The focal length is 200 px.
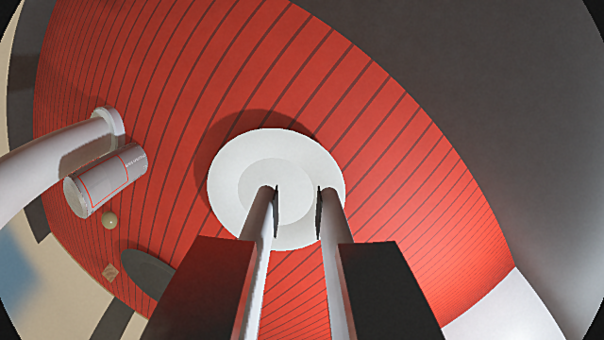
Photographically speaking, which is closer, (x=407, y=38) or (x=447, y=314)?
(x=407, y=38)

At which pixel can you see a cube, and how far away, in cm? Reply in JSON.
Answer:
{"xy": [109, 272], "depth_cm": 34.8}

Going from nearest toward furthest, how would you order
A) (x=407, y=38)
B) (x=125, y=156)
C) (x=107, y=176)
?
(x=407, y=38) → (x=107, y=176) → (x=125, y=156)

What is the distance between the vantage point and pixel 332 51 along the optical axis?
19.6cm

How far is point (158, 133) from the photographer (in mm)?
229

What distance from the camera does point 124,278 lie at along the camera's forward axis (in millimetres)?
388

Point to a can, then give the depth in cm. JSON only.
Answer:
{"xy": [104, 178], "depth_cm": 15.6}

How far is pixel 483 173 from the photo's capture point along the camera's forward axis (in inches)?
7.71

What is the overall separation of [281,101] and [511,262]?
2.830 ft

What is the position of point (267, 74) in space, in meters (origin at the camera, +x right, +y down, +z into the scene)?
(-0.038, -0.106, 0.206)

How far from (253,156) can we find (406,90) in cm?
19.8

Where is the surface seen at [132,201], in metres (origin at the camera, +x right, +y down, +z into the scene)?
(-0.304, 0.057, 0.274)

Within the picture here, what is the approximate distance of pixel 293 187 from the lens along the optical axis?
0.835 feet

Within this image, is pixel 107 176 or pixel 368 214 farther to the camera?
pixel 368 214

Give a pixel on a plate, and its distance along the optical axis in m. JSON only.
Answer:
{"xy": [272, 167], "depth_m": 0.244}

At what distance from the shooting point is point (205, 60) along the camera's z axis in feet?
0.65

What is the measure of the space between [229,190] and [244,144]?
0.07m

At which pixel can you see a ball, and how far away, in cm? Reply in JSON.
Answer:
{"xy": [109, 219], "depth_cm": 26.1}

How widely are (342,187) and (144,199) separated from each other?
31.7 cm

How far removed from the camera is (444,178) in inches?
10.00

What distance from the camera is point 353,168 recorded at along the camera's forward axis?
0.816ft
